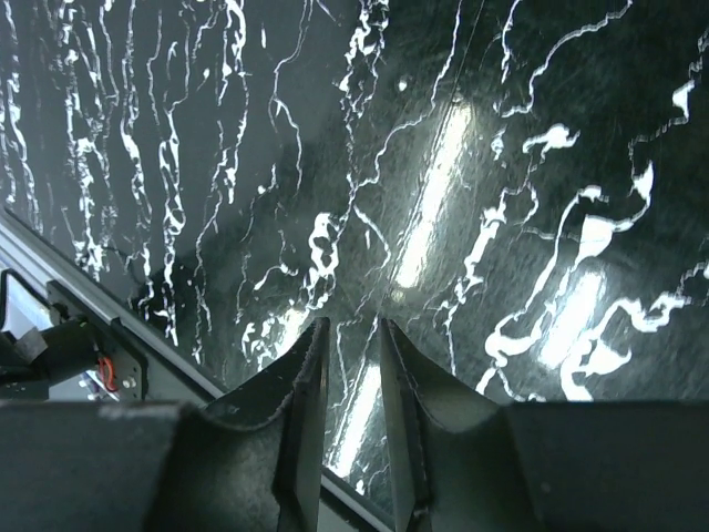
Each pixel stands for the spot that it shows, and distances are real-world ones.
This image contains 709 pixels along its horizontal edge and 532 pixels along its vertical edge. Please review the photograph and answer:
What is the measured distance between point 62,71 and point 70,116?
40 mm

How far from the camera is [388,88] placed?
233mm

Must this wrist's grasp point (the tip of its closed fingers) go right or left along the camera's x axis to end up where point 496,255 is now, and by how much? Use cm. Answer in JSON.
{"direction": "right", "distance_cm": 7.4}

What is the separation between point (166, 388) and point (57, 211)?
24.1 centimetres

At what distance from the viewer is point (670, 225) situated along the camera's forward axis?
18.1 cm

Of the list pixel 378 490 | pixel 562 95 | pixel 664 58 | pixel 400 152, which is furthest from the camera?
pixel 378 490

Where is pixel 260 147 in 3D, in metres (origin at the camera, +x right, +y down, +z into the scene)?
(-0.067, -0.083, 0.294)

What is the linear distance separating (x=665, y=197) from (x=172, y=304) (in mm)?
388

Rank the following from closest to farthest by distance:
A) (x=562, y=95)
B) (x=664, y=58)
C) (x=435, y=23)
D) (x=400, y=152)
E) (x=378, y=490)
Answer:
1. (x=664, y=58)
2. (x=562, y=95)
3. (x=435, y=23)
4. (x=400, y=152)
5. (x=378, y=490)

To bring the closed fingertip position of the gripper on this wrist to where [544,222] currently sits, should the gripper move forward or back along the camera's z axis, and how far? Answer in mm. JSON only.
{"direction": "forward", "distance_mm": 59}

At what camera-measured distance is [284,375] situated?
0.309 ft

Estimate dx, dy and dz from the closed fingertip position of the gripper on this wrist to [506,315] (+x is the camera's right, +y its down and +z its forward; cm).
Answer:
(8.1, 0.4, 8.3)

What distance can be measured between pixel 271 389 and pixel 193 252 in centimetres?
31.2

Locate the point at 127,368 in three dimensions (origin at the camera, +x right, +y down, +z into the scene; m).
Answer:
(-0.257, 0.109, 0.480)

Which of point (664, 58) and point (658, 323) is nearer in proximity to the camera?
point (664, 58)

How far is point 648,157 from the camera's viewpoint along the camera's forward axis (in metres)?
0.18

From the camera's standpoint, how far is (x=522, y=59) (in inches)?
7.63

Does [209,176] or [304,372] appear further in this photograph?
[209,176]

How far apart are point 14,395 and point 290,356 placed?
473mm

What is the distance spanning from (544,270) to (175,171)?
0.29 metres

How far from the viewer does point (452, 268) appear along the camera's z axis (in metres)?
0.24

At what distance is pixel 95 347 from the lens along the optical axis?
49.7 cm

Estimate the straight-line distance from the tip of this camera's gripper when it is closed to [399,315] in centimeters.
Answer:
12.4

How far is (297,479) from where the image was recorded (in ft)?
0.28

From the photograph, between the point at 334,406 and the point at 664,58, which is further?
the point at 334,406

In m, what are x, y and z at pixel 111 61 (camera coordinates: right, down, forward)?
(-0.207, -0.175, 0.358)

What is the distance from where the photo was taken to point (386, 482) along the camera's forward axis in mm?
319
